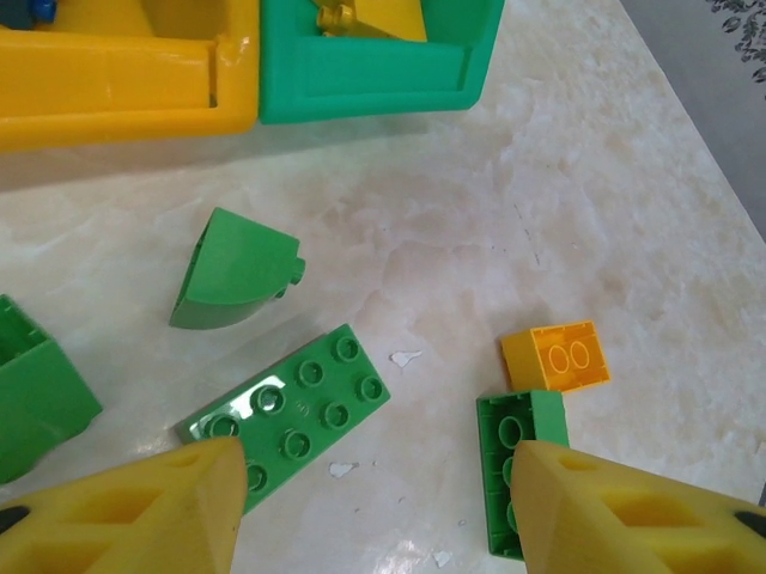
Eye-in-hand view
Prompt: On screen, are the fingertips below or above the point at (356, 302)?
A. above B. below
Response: B. below

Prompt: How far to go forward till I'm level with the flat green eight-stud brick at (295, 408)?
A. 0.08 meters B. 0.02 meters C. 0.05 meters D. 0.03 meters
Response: C. 0.05 meters

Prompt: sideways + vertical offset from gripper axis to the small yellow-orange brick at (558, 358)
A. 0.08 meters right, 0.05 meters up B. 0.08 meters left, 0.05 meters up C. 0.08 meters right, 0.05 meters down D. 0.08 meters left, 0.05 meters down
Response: C. 0.08 meters right, 0.05 meters down

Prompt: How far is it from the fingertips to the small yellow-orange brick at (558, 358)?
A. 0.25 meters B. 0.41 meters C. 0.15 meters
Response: C. 0.15 meters

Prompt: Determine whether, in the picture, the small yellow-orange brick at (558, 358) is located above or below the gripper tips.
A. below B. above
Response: B. above

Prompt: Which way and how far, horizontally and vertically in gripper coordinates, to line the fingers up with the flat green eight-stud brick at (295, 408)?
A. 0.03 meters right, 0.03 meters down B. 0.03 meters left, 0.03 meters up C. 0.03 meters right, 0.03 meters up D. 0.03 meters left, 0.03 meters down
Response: D. 0.03 meters left, 0.03 meters down

